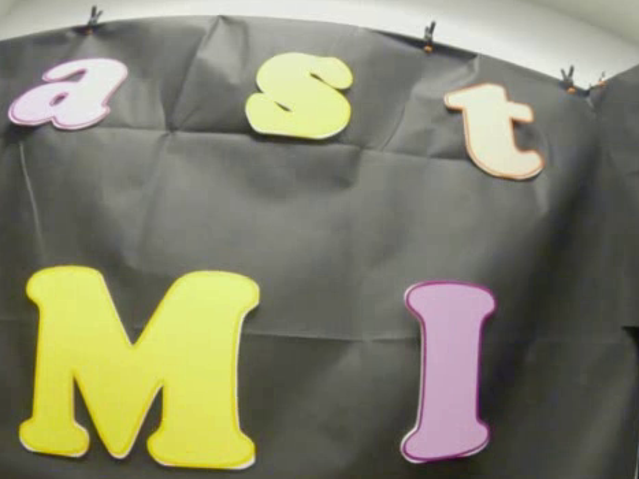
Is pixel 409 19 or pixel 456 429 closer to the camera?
pixel 456 429

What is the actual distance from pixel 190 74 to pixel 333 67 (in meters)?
0.27

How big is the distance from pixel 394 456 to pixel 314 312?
27.6 cm

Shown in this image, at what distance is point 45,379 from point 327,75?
76.8 centimetres

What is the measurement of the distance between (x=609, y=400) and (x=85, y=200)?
0.98 m

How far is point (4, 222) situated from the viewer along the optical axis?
1.972 feet

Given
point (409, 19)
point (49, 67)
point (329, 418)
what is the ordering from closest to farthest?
point (329, 418) → point (49, 67) → point (409, 19)

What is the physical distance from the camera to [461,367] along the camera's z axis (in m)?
0.61

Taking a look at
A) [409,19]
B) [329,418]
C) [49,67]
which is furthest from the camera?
[409,19]

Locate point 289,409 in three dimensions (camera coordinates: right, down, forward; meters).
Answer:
(-0.046, 0.266, 0.568)

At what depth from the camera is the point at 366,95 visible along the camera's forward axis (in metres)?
0.82

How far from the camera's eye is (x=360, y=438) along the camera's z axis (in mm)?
564

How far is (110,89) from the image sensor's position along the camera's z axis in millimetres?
723

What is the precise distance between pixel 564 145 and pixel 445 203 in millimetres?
335

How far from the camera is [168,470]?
513 mm

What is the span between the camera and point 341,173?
2.444 feet

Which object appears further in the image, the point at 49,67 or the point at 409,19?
the point at 409,19

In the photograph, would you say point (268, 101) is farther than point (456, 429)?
Yes

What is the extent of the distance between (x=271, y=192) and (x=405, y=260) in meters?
0.25

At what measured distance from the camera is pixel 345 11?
2.992 feet

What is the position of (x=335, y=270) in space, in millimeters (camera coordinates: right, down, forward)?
(25, 52, 662)

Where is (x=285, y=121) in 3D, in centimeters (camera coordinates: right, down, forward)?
(-6.4, -24.4, 76.6)

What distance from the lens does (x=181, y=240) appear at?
64.1 centimetres
